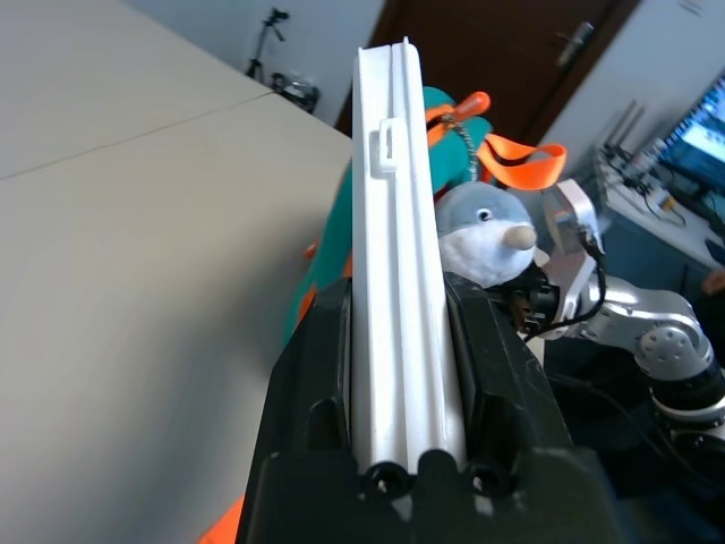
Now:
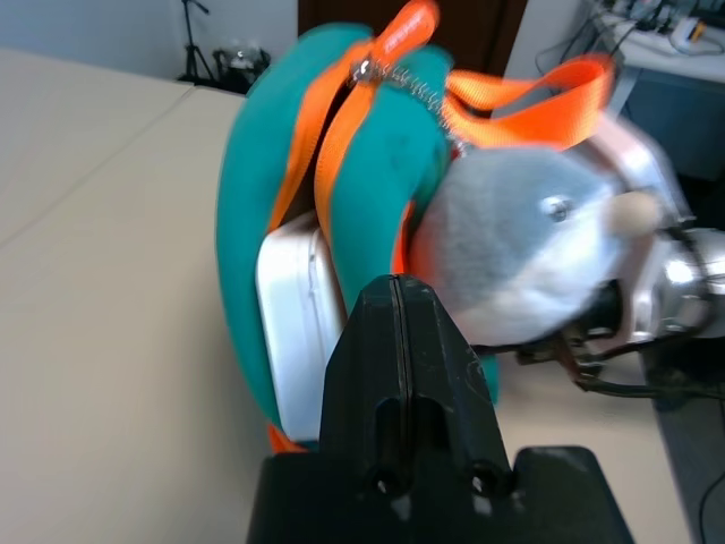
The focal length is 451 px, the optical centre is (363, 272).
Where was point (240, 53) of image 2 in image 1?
[296, 83]
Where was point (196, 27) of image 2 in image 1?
[267, 48]
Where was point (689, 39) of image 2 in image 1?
[661, 206]
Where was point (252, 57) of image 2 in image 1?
[304, 89]
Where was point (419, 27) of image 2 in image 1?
[478, 106]
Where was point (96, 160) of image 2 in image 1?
[200, 117]
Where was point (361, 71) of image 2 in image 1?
[446, 118]
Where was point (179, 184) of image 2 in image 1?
[257, 155]
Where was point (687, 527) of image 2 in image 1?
hidden
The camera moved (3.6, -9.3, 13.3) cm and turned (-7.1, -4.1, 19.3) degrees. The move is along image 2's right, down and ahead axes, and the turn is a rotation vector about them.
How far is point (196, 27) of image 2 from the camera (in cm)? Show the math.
Match in image 1: (267, 48)
Lens distortion: small
With the camera's turn undone = (267, 48) rotated by (7.1, 4.1, -19.3) degrees = (213, 22)
Disparity in x = 213 - 196 = 17 px
Pixels from centre = 213 - 363 = -150 px
Depth = (focal length * move right - pixels from centre * move ahead) / disparity = (451 * 3.6 - (-150) * 13.3) / 17 = (1623.6 - (-1995)) / 17 = 3618.6 / 17 = 212.9 cm
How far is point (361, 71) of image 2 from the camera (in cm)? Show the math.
Match in image 1: (446, 118)
Lens distortion: small
With the camera's turn undone = (446, 118) rotated by (7.1, 4.1, -19.3) degrees = (415, 25)
Disparity in x = 415 - 361 = 54 px
Pixels from centre = 415 - 363 = 52 px
Depth = (focal length * move right - pixels from centre * move ahead) / disparity = (451 * 3.6 - 52 * 13.3) / 54 = (1623.6 - 691.6) / 54 = 932 / 54 = 17.3 cm
